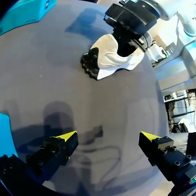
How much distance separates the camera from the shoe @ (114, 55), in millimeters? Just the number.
184
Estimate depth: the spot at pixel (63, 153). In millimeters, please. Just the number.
64
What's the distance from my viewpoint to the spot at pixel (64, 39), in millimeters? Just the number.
234
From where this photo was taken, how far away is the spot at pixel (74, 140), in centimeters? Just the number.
9.1
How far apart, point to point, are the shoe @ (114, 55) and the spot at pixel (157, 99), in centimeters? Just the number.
32.6
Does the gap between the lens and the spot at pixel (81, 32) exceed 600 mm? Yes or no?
no
